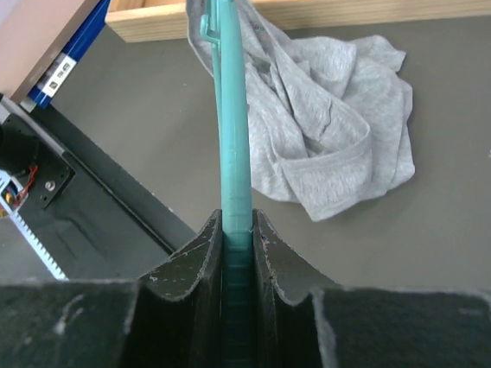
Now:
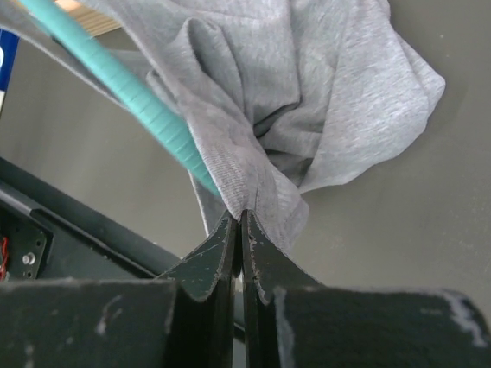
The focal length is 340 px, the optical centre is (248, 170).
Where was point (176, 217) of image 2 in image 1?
[176, 179]
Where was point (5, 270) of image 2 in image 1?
[26, 192]
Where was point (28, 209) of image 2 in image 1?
[62, 150]
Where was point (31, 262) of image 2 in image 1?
[51, 188]
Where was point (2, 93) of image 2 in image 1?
[74, 62]
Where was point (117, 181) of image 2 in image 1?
[140, 144]
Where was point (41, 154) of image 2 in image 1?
[87, 112]
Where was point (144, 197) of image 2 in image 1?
[157, 159]
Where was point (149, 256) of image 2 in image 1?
[145, 206]
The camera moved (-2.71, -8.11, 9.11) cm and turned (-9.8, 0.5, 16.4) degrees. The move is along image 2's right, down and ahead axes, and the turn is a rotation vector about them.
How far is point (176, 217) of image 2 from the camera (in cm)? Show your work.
Match in image 1: (176, 179)
Lens distortion: small
With the camera's turn undone = (176, 179) rotated by (9.8, -0.5, -16.4) degrees = (170, 142)
Disparity in y = 142 - 217 = -75 px
Pixels from centre = 142 - 170 = -28 px
Depth = (focal length * move down - pixels from centre * move ahead) / disparity = (340 * (-8.11) - (-28) * 9.11) / (-75) = (-2757.4 - (-255.08)) / (-75) = -2502.32 / (-75) = 33.4 cm
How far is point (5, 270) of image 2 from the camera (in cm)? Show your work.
Match in image 1: (26, 192)
Lens distortion: small
With the camera's turn undone = (26, 192) rotated by (9.8, -0.5, -16.4) degrees = (31, 196)
Disparity in y = 196 - 270 = -74 px
Pixels from centre = 196 - 170 = 26 px
Depth = (focal length * move down - pixels from centre * move ahead) / disparity = (340 * (-8.11) - 26 * 9.11) / (-74) = (-2757.4 - 236.86) / (-74) = -2994.26 / (-74) = 40.5 cm
